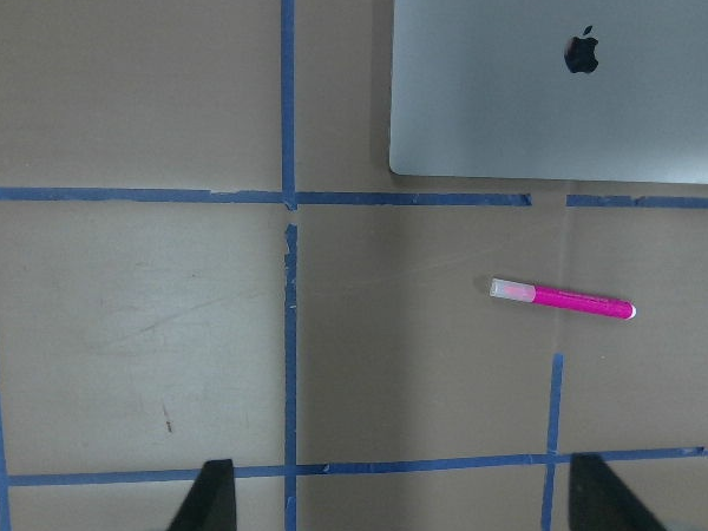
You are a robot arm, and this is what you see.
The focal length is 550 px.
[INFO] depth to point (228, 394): 466 millimeters.
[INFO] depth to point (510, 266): 475 millimeters.
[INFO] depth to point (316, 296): 461 millimeters.
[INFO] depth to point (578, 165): 460 millimeters.
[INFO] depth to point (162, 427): 464 millimeters.
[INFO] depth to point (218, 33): 421 millimeters.
